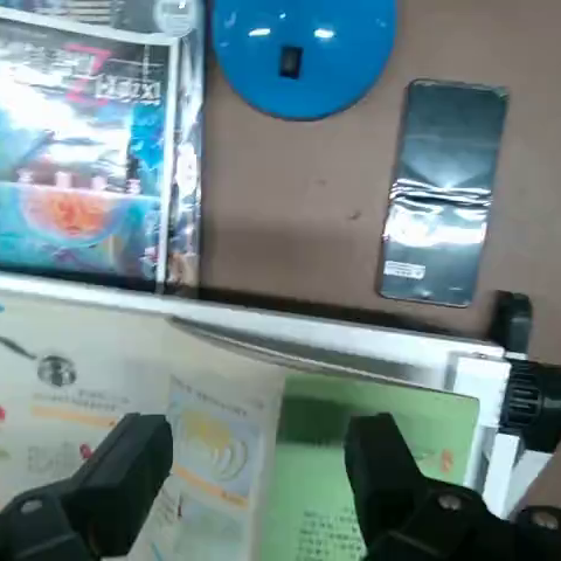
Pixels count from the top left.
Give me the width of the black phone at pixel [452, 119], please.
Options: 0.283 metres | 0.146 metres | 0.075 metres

0.075 metres

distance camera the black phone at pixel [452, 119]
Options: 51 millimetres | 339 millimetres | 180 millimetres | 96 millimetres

339 millimetres

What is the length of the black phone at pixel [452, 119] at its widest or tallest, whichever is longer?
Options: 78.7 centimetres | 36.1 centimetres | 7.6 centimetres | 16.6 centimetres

16.6 centimetres

